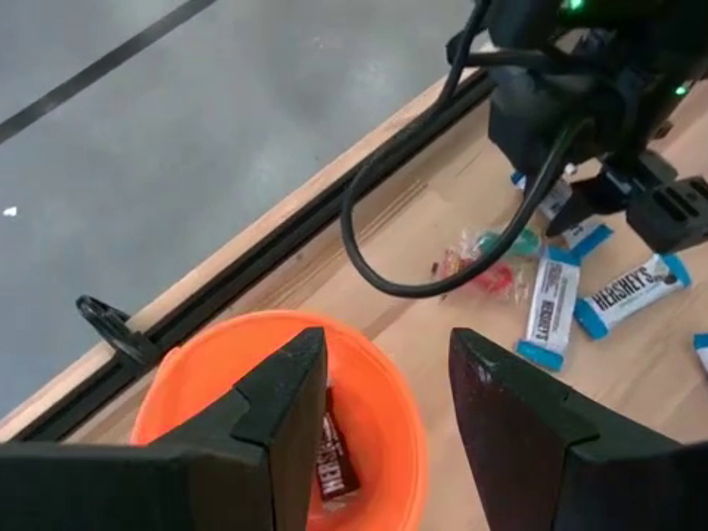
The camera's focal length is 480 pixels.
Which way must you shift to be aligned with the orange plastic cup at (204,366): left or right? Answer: The answer is left.
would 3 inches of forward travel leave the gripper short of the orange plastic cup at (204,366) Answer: Yes
